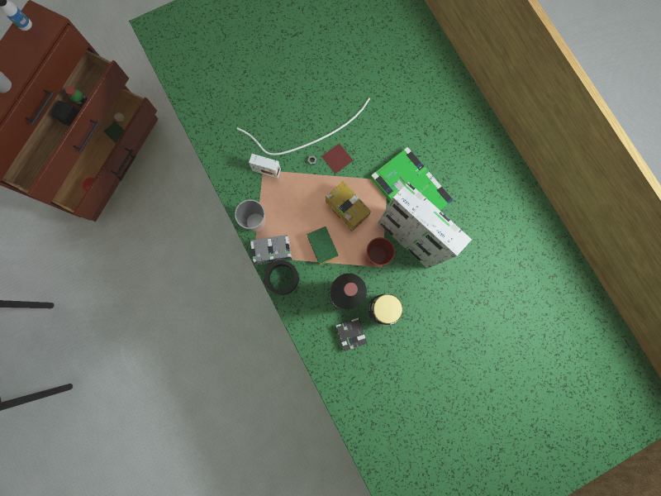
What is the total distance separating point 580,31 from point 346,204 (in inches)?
74.94

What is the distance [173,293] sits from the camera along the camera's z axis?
198.2 centimetres

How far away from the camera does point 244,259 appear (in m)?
2.014

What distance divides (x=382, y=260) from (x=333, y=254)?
0.154 m

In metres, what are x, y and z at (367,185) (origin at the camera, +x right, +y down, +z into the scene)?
(0.115, -0.195, 1.327)

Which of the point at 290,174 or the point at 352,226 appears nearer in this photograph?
the point at 352,226

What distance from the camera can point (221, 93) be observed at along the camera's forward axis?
1365 mm

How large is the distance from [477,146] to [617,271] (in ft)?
1.771

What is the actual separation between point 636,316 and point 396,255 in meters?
0.704

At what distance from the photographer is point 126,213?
6.681ft

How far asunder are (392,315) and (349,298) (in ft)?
0.700

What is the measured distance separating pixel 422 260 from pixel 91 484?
174.4 centimetres

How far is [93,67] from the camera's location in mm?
1713

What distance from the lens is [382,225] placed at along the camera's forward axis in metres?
1.291

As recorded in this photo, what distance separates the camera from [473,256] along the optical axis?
1300 mm

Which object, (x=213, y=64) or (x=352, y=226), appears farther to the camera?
(x=213, y=64)

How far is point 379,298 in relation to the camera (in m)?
1.161

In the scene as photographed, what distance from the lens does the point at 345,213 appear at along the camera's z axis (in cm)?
123.9

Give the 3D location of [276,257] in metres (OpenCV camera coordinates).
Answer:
(-0.154, 0.027, 1.212)

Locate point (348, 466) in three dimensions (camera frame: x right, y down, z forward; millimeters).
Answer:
(79, 966, 1881)
